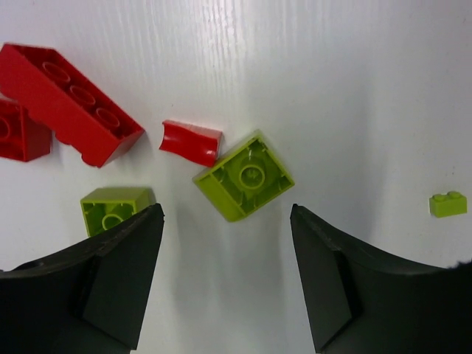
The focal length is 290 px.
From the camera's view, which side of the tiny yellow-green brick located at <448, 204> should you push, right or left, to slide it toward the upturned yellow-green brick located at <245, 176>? right
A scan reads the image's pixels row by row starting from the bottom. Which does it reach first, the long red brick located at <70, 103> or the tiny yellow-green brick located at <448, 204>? the tiny yellow-green brick
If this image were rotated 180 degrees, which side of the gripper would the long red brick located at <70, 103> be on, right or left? right
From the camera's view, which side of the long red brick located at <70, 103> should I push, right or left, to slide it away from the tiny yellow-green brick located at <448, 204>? right
